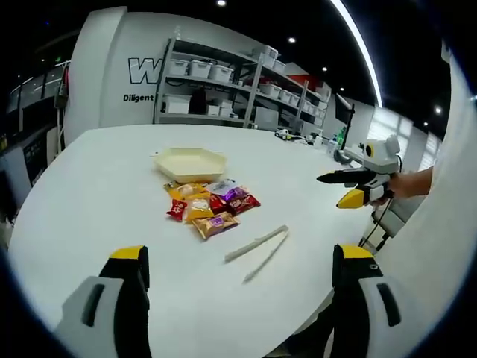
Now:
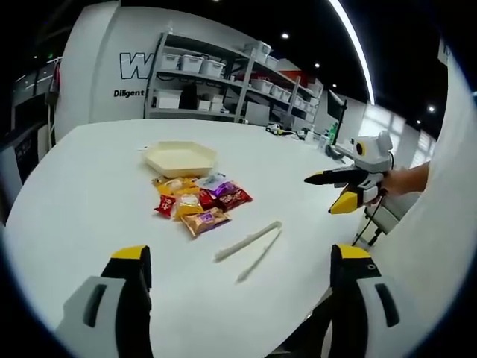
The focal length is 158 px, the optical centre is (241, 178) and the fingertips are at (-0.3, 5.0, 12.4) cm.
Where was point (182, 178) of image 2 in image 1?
[193, 184]
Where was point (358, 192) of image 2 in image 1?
[364, 190]
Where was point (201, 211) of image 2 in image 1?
[211, 215]
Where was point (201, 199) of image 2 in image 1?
[211, 204]
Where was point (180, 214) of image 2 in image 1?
[191, 218]
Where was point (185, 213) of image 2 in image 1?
[196, 217]
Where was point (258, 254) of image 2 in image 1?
[265, 256]
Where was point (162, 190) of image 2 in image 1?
[173, 195]
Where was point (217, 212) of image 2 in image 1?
[226, 216]
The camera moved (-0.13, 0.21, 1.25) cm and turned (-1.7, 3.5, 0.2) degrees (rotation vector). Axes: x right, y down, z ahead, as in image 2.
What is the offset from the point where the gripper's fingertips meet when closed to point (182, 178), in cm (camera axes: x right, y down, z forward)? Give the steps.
Same point in image 1: (193, 184)
Lens distortion: small
Without the rotation = (193, 184) rotated by (1.7, -3.5, -0.2) degrees = (182, 180)
Disparity in y = 180 − 178 = 2 px, too small to triangulate
Depth ≈ 33.3 cm
Right of the camera ≈ -13.0 cm
Down from the camera ≈ 0.0 cm
Offset = (right, down, depth) − fingertips = (-13.0, 0.0, 33.3) − (-0.3, 5.0, 12.4) = (-12.7, -5.0, 20.9) cm
Between the fingers? no
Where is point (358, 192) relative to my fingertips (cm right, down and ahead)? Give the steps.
Same point in image 1: (364, 190)
Lens distortion: too large to triangulate
Depth ≈ 19.4 cm
Right of the camera ≈ 17.9 cm
Down from the camera ≈ 2.2 cm
Offset = (right, down, depth) − fingertips = (17.9, 2.2, 19.4) − (-0.3, 5.0, 12.4) = (18.2, -2.8, 7.0) cm
Between the fingers? no
